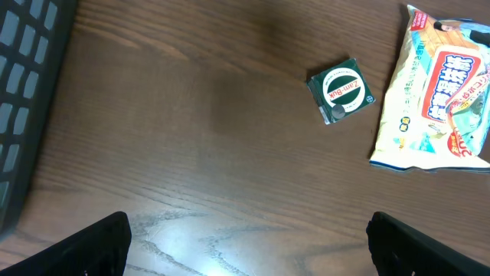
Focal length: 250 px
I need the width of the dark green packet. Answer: About 6.4 centimetres, judging by the image.
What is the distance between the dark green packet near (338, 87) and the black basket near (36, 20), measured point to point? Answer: About 31.8 centimetres, straight-line.
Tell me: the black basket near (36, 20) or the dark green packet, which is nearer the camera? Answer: Going with the black basket.
